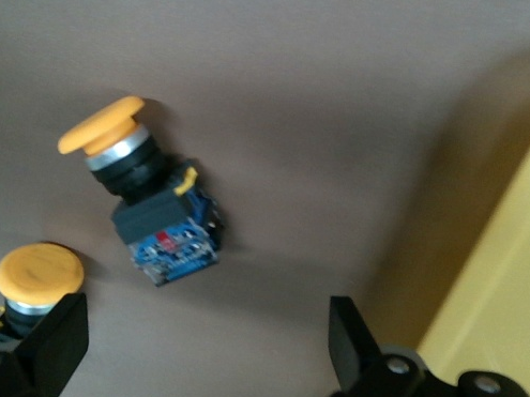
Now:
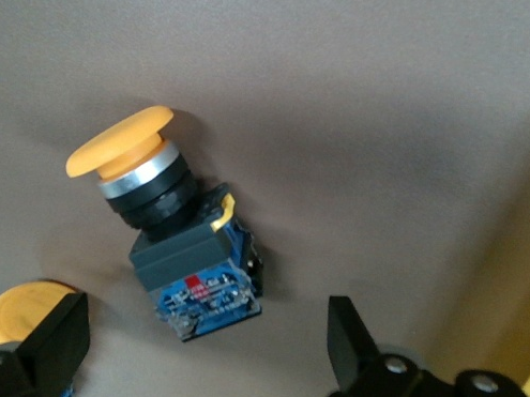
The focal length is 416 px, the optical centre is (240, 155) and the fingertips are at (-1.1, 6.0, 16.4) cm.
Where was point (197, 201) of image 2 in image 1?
[165, 173]
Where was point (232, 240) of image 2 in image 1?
[195, 204]
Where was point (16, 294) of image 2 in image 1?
[22, 253]
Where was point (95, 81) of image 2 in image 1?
[81, 76]
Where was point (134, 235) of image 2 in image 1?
[114, 200]
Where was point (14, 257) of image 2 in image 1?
[19, 223]
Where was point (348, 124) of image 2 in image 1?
[293, 108]
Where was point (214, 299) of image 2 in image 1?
[179, 251]
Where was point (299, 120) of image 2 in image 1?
[254, 106]
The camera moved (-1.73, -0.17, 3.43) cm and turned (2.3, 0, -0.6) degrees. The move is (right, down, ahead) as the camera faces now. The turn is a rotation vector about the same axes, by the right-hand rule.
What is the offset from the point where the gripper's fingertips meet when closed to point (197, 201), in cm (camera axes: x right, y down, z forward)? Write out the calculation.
Match in image 1: (165, 173)
Lens distortion: small
Corrected for the turn = (165, 173) rotated by (-2.3, 0, 0.6) degrees = (165, 189)
Shift in x = 165 - 197 = -32 px
Pixels from centre = 165 - 240 = -75 px
Depth = (focal length * move right - pixels from centre * move ahead) / shift = (416 * (-1.73) - (-75) * 3.43) / (-32) = (-719.68 - (-257.25)) / (-32) = -462.43 / (-32) = 14.5 cm
Right of the camera = (x - centre x) * depth / focal length = (197 - 240) * 14.5 / 416 = -1.5 cm
Down from the camera = (y - centre y) * depth / focal length = (201 - 155) * 14.5 / 416 = 1.6 cm
Offset = (right, down, depth) - fingertips = (-1.5, 1.6, 14.5) - (-1.1, 6.0, 16.4) = (-0.4, -4.4, -1.9) cm
Would the fingertips close on that exact spot? no
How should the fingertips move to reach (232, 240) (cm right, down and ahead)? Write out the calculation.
Match in image 1: (195, 204)
Lens distortion: small
Corrected for the turn = (195, 204) rotated by (-2.3, 0, 0.6) degrees = (194, 221)
Shift in x = 194 - 232 = -38 px
Pixels from centre = 194 - 240 = -46 px
Depth = (focal length * move right - pixels from centre * move ahead) / shift = (416 * (-1.73) - (-46) * 3.43) / (-38) = (-719.68 - (-157.78)) / (-38) = -561.9 / (-38) = 14.8 cm
Right of the camera = (x - centre x) * depth / focal length = (232 - 240) * 14.8 / 416 = -0.3 cm
Down from the camera = (y - centre y) * depth / focal length = (240 - 155) * 14.8 / 416 = 3.0 cm
Offset = (right, down, depth) - fingertips = (-0.3, 3.0, 14.8) - (-1.1, 6.0, 16.4) = (0.8, -3.0, -1.6) cm
Would the fingertips close on that exact spot? no
